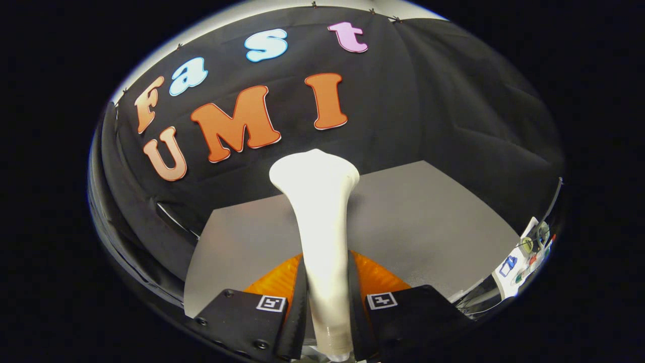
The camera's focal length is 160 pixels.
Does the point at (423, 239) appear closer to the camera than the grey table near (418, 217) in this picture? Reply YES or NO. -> YES
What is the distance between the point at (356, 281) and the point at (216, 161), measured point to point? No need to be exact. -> Best guess: 33 inches.
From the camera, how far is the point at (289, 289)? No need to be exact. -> 3 inches or so.
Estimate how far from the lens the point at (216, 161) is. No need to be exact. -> The camera is 27 inches from the point at (216, 161).
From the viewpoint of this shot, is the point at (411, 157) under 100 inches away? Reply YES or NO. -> YES
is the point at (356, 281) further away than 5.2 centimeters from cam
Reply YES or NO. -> YES
